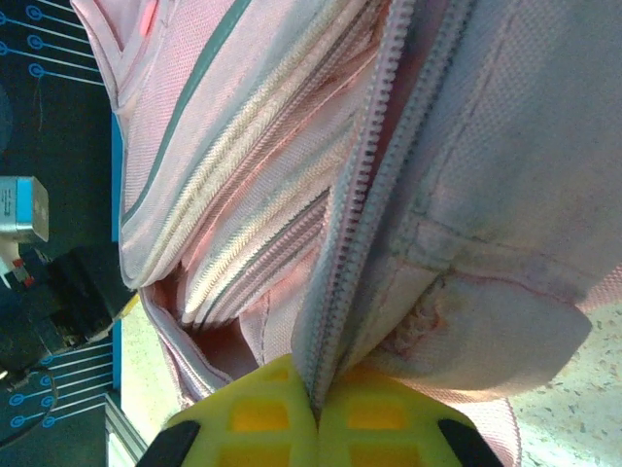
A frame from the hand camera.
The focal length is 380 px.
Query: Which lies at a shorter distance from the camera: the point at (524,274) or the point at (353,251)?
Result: point at (353,251)
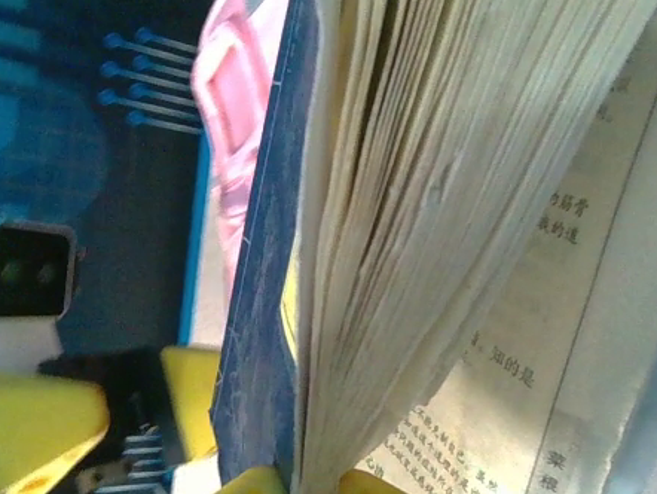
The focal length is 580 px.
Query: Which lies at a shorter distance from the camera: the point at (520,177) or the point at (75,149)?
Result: point at (520,177)
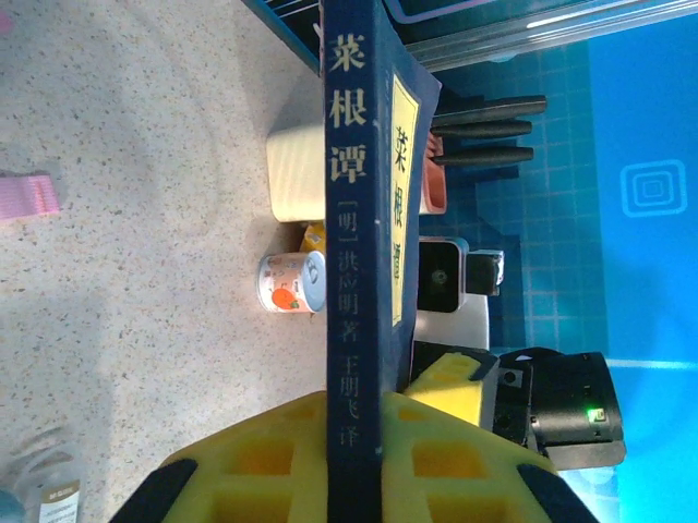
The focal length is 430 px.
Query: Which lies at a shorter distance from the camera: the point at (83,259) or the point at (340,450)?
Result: point at (340,450)
